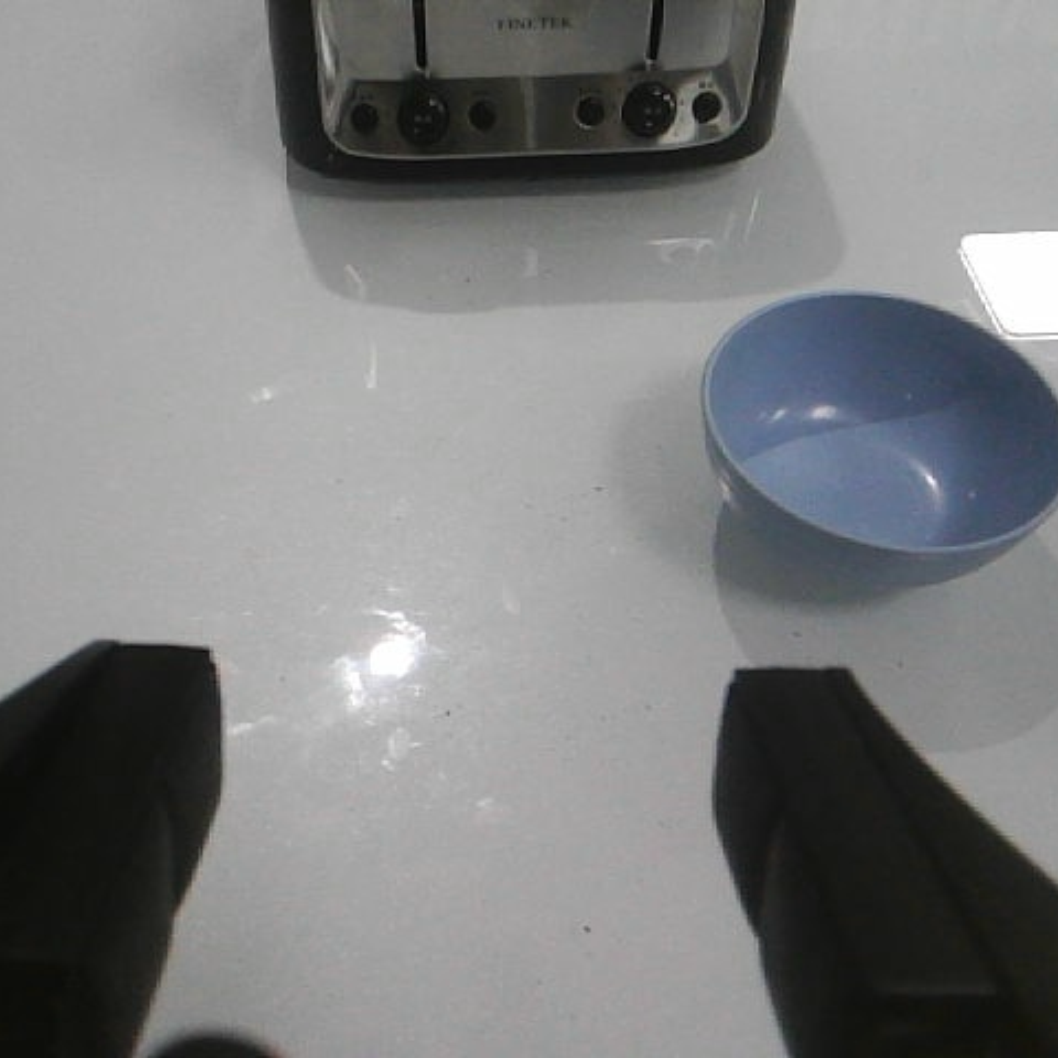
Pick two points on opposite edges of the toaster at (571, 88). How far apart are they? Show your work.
Real span ~ 25.9 cm
Edges: (276, 88), (779, 88)
Span in the image = 779 - 276 = 503 px
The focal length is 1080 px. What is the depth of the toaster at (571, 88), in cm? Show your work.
Depth = focal length * real span / span in the image = 1080 * 25.9 / 503 = 55.6 cm
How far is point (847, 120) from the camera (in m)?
0.640
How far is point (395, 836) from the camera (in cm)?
35.7
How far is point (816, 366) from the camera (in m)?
0.464
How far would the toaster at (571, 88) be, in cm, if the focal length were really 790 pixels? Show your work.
Depth = focal length * real span / span in the image = 790 * 25.9 / 503 = 40.7 cm
